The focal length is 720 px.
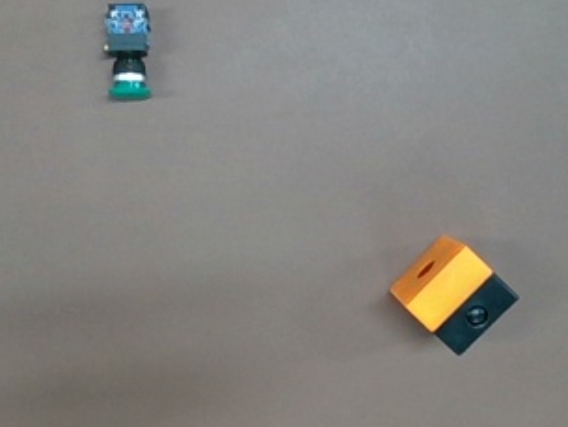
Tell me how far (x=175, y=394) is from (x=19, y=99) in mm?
315

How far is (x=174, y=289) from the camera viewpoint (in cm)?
67.8

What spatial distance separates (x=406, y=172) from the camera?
678 mm

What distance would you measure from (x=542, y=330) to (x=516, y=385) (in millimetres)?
58

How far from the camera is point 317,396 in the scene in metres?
0.69

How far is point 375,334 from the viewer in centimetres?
69.1

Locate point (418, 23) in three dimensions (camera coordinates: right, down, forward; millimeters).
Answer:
(117, -168, 666)

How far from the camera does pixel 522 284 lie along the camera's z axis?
694 mm

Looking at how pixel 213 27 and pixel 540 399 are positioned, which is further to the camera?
pixel 540 399

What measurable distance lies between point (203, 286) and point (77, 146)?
0.18 m

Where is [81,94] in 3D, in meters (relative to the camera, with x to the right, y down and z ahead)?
(-0.186, -0.109, 0.656)

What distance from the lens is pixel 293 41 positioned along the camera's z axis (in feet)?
2.17

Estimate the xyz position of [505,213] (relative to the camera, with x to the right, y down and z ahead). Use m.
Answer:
(0.203, 0.001, 0.686)

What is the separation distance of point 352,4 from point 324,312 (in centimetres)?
28.0

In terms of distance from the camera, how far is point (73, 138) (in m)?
0.66

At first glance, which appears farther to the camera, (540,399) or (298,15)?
(540,399)

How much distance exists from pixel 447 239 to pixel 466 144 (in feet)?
0.29

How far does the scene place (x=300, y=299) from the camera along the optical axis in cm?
68.4

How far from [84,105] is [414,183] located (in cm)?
31.1

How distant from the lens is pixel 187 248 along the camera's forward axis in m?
0.68
